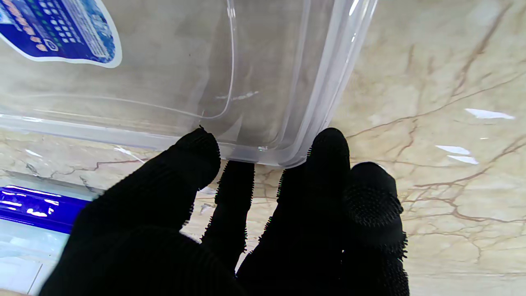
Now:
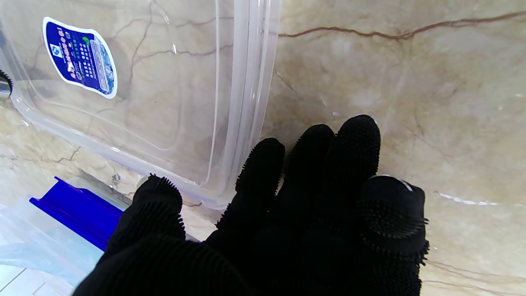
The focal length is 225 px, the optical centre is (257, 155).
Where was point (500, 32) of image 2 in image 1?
out of view
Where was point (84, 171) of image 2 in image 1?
[8, 170]
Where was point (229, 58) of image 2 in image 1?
out of view
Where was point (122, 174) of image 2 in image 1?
[30, 162]
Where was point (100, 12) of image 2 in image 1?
out of view
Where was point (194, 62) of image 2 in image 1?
out of view
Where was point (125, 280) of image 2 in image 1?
on the gripper
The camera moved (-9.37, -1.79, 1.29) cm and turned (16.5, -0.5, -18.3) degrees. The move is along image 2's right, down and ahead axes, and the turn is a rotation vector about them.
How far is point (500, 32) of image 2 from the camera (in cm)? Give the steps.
In image 1: out of view, so can't triangulate
Depth: about 6.7 cm
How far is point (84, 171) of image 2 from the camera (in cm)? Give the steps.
In image 1: (8, 170)
Lens distortion: too large to triangulate
Depth: about 22.2 cm
